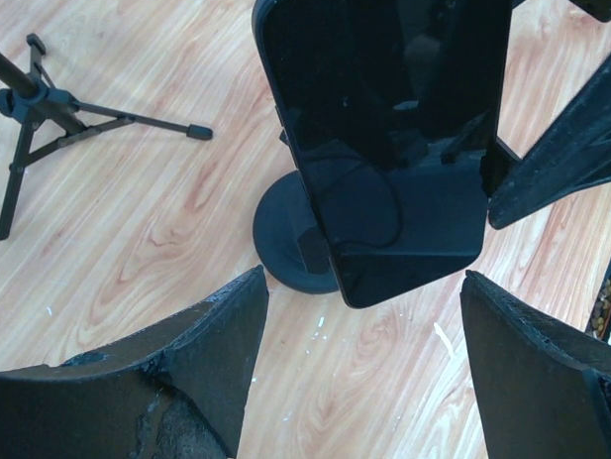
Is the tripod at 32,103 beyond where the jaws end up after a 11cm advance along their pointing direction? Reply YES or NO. YES.
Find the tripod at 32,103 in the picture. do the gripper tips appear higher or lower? Lower.
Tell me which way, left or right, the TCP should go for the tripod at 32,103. Left.
